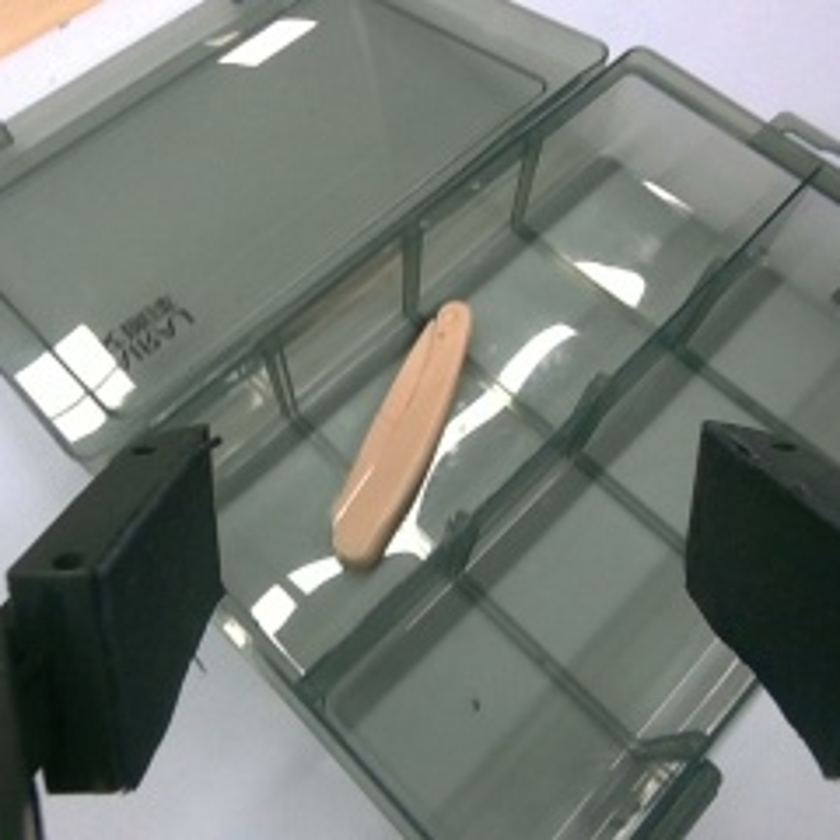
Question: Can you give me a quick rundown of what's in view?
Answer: An open, see-through plastic case sits on a pale surface with its lid folded back. A single slim, rounded item lies in one of its long compartments, and two gripper jaws frame the view from the left and right.

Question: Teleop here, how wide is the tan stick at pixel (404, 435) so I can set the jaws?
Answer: 0.018 m

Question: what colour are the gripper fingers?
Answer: They're black.

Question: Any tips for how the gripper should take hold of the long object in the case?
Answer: Close the jaws gently across its narrow sides near the middle, then lift straight up so it clears the divider.

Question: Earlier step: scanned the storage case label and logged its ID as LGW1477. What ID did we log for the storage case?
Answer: The logged ID was LGW1477.

